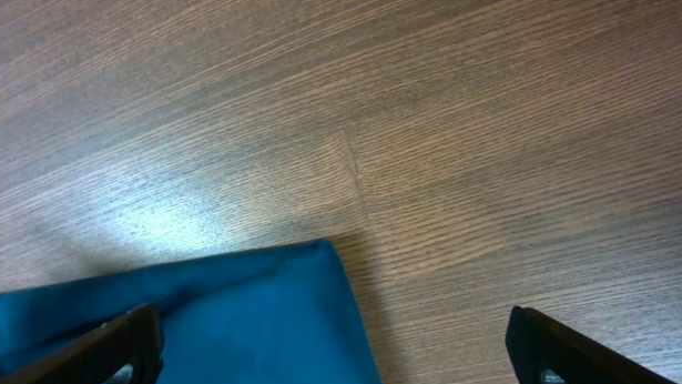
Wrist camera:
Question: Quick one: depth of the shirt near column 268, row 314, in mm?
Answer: I'd estimate 231 millimeters.

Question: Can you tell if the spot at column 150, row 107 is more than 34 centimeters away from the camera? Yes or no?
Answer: No.

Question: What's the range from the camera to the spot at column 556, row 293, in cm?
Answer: It's roughly 21.0 centimeters from the lens.

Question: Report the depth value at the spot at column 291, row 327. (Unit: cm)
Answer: Roughly 22.8 centimeters from the viewpoint.

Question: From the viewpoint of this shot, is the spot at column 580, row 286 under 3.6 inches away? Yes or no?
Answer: No.

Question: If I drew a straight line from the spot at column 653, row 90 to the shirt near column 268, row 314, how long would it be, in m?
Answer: Around 0.259 meters, point to point.

